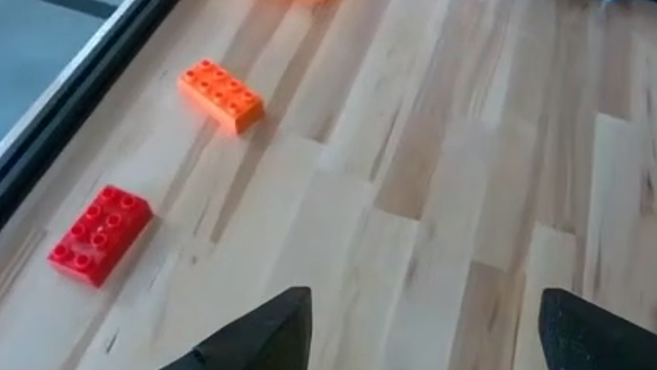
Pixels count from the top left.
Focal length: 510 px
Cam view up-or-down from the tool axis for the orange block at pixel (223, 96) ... Up.
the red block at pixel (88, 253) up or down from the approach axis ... Down.
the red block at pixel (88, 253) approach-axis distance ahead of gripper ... 20.1 cm.
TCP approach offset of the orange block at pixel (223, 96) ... 30.8 cm.
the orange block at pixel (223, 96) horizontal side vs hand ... Left.
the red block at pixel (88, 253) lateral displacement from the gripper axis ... Left: 20.3 cm.
